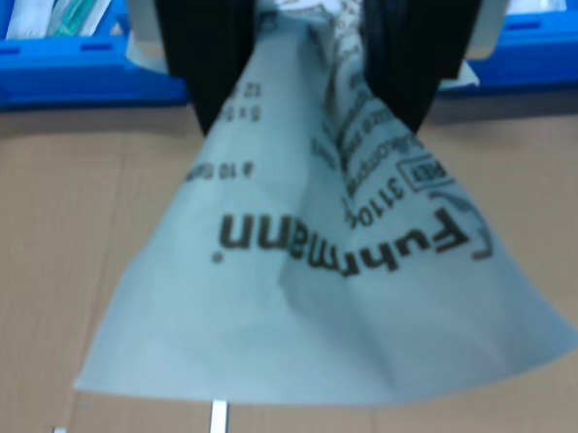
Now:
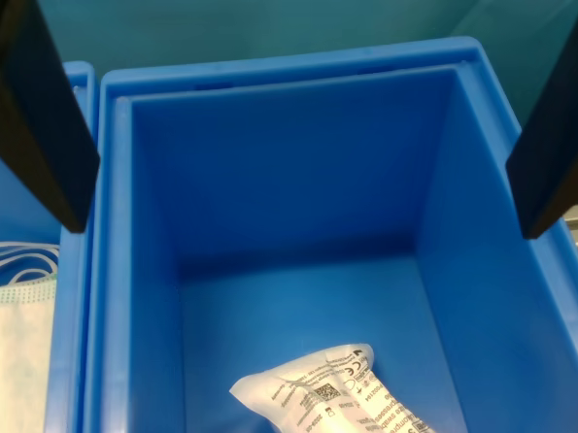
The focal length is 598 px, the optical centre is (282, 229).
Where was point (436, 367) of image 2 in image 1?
out of view
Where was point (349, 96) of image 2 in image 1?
out of view
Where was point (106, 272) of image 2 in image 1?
out of view
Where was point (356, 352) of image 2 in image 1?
out of view
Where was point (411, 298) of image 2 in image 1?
out of view
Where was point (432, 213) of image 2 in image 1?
out of view
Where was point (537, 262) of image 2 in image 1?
out of view
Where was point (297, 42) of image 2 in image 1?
out of view
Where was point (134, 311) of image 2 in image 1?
out of view
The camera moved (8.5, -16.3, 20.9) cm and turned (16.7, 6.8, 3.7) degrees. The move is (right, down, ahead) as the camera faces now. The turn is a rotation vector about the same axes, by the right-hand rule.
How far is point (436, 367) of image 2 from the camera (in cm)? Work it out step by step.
Same point in image 1: out of view, so can't triangulate
Estimated depth ≈ 29.4 cm
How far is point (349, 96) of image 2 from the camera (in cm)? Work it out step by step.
Same point in image 1: out of view, so can't triangulate
Estimated depth ≈ 24.5 cm
